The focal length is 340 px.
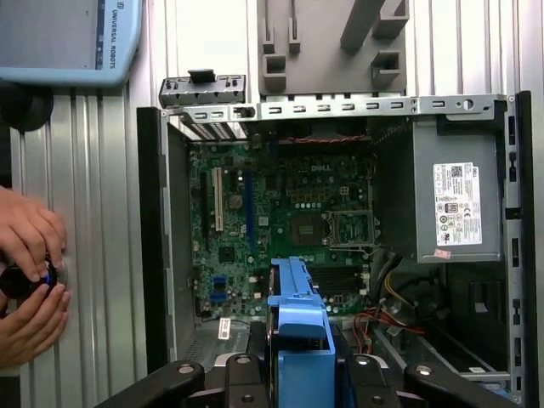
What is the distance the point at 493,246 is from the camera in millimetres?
314

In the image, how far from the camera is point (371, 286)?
17.95 inches

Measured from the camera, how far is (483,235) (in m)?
0.31

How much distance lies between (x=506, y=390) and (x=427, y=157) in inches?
8.99

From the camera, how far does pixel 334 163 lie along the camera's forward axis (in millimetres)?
457

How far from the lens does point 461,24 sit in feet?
1.54

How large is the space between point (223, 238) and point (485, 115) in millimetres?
331

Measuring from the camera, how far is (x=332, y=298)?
17.80 inches

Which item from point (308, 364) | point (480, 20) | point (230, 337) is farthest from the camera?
point (480, 20)

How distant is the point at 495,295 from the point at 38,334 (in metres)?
0.56

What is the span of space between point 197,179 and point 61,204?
0.693 feet

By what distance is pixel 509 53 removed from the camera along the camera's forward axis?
469 mm

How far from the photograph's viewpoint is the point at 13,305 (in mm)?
450

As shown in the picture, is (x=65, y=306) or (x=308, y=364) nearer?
(x=308, y=364)

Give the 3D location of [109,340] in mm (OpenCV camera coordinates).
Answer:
(-240, 194, 491)

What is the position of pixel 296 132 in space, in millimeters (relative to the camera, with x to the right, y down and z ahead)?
(23, -73, 322)

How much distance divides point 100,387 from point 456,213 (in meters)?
0.53

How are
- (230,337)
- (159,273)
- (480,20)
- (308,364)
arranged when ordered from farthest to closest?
1. (480,20)
2. (230,337)
3. (159,273)
4. (308,364)

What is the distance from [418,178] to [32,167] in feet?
1.71

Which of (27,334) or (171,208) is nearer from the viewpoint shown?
(171,208)

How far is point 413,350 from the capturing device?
16.71 inches

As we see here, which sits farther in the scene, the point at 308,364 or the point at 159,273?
the point at 159,273

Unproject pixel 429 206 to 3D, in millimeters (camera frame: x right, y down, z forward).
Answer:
(149, -2, 316)
